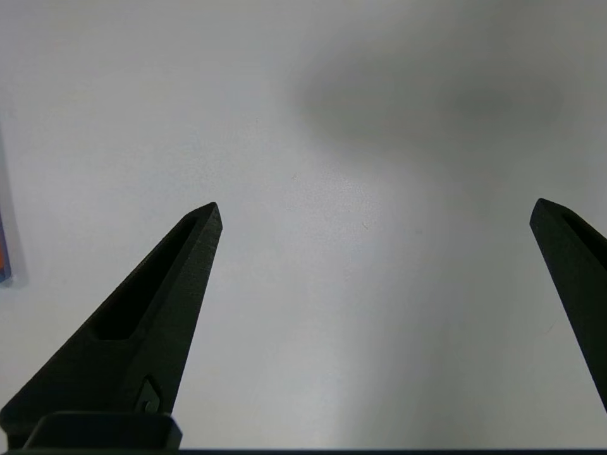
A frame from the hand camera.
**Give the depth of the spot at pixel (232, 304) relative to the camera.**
9.7 in.

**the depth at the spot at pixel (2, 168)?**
9.6 in.

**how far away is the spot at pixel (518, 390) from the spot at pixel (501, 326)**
1.8 in.

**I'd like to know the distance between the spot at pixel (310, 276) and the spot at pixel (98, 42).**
6.2 in.

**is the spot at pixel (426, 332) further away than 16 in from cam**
No.

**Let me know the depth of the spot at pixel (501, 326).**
8.8 in.

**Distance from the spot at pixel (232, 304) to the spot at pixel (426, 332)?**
4.5 in.

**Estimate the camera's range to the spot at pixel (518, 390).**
9.2 in.

